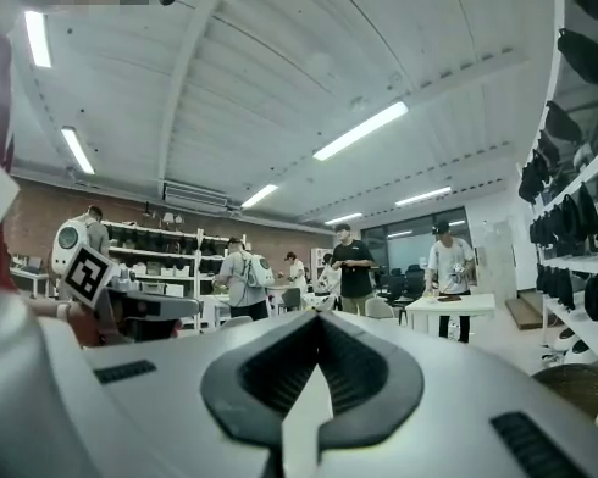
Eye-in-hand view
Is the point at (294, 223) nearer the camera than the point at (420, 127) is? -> no
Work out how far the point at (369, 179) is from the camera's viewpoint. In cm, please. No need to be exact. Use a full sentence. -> The distance from the camera to the point at (369, 179) is 340 centimetres.
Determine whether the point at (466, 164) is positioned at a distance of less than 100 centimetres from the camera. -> no
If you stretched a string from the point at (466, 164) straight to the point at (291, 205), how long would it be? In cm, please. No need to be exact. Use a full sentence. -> The actual distance between the point at (466, 164) and the point at (291, 205) is close to 410 centimetres.
